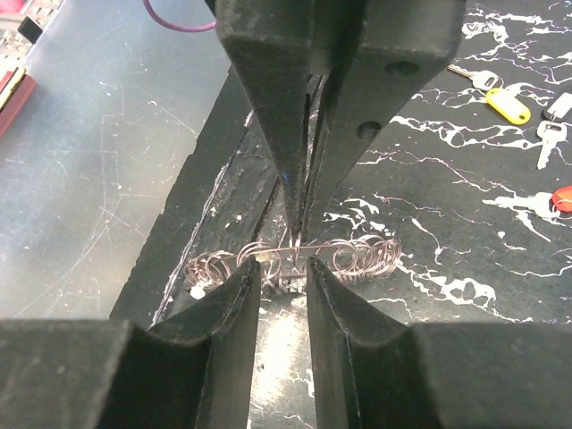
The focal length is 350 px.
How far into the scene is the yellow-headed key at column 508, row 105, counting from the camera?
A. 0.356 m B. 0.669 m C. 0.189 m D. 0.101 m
A
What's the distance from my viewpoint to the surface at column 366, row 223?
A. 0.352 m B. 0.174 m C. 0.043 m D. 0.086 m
A
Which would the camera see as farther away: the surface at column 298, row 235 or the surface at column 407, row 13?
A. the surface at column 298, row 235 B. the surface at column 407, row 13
A
